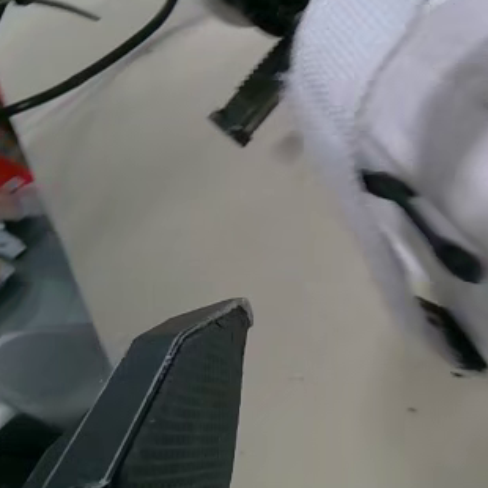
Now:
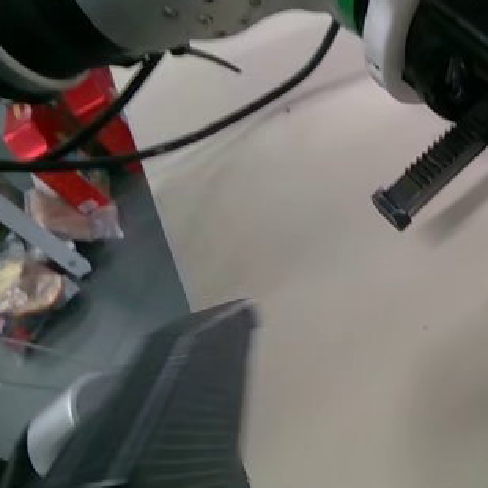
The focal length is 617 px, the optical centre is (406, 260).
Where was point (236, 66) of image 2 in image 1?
[95, 15]
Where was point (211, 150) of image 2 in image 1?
[79, 98]
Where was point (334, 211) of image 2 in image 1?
[192, 142]
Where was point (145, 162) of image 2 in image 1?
[17, 118]
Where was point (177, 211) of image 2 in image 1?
[50, 160]
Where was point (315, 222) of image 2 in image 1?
[175, 154]
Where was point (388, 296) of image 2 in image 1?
[238, 211]
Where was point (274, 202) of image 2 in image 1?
[138, 140]
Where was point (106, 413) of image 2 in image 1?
on the gripper
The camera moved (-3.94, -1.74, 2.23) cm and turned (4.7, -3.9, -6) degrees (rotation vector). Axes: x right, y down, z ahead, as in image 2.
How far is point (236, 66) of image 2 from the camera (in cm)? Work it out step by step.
Same point in image 1: (95, 15)
Lens distortion: small
Without the rotation = (95, 15) rotated by (-4.7, 3.9, 6) degrees = (177, 51)
Parallax in x = 177 - 236 = -59 px
Pixels from centre = 177 - 406 = -229 px
Depth = (focal length * move right - pixels from centre * move ahead) / parallax = (617 * (-3.94) - (-229) * 2.23) / (-59) = (-2430.98 - (-510.67)) / (-59) = -1920.31 / (-59) = 32.5 cm
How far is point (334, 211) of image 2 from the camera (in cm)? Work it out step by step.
Same point in image 1: (192, 142)
Lens distortion: small
Without the rotation = (192, 142) rotated by (-4.7, 3.9, 6) degrees = (251, 177)
Parallax in x = 251 - 334 = -83 px
Pixels from centre = 251 - 406 = -155 px
Depth = (focal length * move right - pixels from centre * move ahead) / parallax = (617 * (-3.94) - (-155) * 2.23) / (-83) = (-2430.98 - (-345.65)) / (-83) = -2085.33 / (-83) = 25.1 cm
